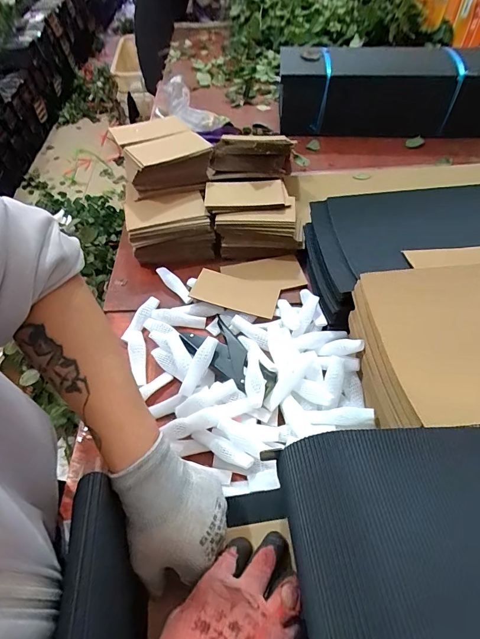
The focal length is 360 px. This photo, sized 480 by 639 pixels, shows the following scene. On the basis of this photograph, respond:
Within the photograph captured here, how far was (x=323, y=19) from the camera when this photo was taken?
1.311 meters

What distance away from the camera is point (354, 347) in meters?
0.501

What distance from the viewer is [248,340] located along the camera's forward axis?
555 mm

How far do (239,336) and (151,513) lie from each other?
0.313m

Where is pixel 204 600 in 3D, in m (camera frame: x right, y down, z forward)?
(-0.026, 0.207, 0.268)

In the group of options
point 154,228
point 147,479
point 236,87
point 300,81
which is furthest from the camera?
point 236,87

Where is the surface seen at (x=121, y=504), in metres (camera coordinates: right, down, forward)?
(-0.098, 0.153, 0.300)

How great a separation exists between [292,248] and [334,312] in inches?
6.71

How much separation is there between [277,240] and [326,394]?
30.0 cm

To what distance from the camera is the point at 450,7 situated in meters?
1.329

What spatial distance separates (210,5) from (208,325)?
2206 millimetres

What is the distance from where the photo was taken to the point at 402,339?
53.0 centimetres

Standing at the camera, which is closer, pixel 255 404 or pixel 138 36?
pixel 255 404

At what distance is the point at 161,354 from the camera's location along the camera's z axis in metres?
0.543

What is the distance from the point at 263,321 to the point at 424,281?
0.763 ft

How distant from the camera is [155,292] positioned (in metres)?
0.636

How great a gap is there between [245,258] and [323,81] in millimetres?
541

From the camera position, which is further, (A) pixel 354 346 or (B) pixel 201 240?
(B) pixel 201 240

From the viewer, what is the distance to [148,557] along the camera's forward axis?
29.6 cm

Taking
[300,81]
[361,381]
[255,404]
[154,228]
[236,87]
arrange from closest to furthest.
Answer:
1. [255,404]
2. [361,381]
3. [154,228]
4. [300,81]
5. [236,87]

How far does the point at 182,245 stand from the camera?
68.0cm

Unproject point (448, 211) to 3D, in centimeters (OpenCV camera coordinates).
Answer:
(36.9, -19.2, 64.3)
